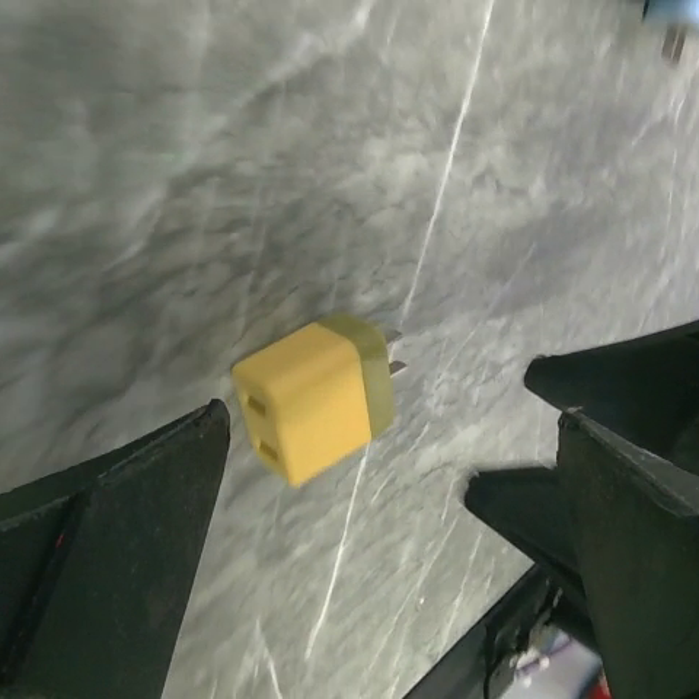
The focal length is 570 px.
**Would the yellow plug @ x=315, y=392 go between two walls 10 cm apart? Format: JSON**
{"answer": true}

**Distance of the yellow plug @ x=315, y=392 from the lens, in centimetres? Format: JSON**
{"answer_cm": 17.1}

